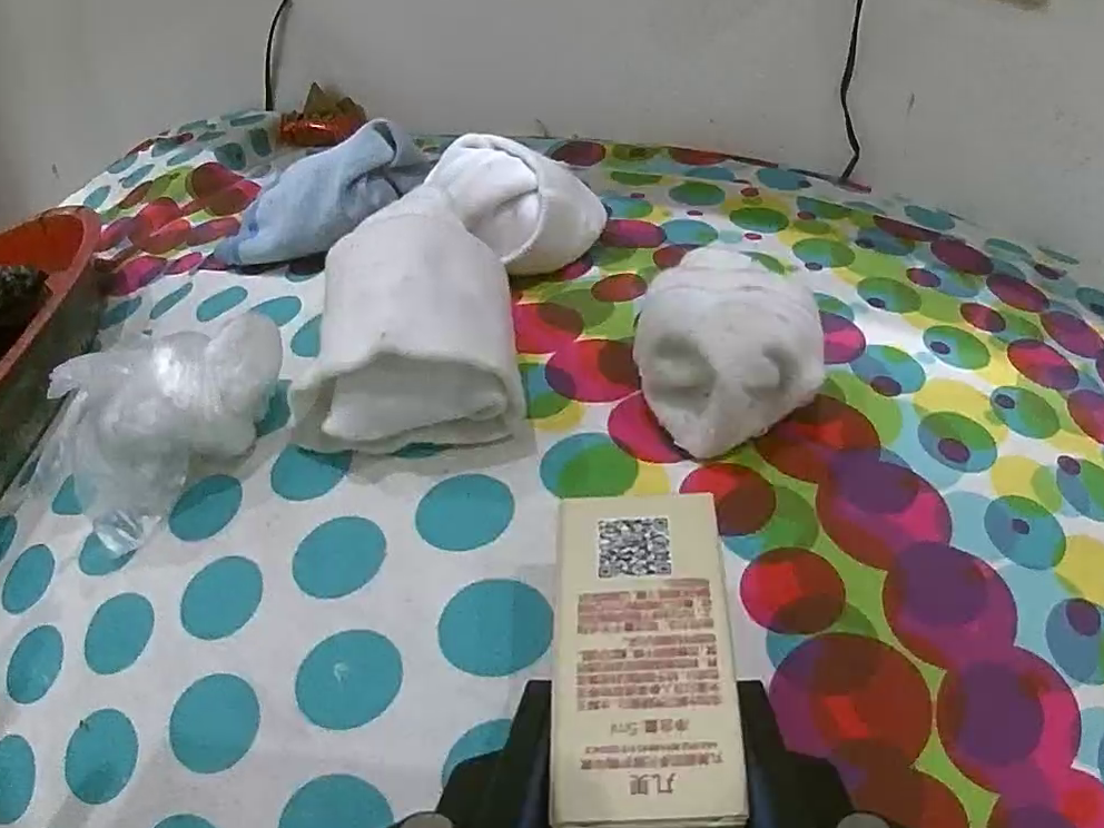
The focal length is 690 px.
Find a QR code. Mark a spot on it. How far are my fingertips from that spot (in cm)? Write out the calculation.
Where the fingertips would meet: pixel (646, 705), depth ≈ 12.9 cm
QR code: pixel (631, 545), depth ≈ 12.0 cm
Ahead = object depth - fingertip depth = 12.0 - 12.9 = -0.9 cm
Right of the fingertips ≈ -0.3 cm
Down from the fingertips ≈ -3.1 cm
Total distance = √(ahead² + right² + down²) = √((-0.9)² + (-0.3)² + (-3.1)²) = 3.2 cm
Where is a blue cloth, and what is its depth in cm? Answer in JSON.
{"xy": [372, 168], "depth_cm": 22.0}
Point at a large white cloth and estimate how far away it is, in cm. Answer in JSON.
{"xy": [730, 344], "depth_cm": 15.2}
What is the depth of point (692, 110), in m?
0.30
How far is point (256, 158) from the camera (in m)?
0.34
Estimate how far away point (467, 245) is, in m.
0.17
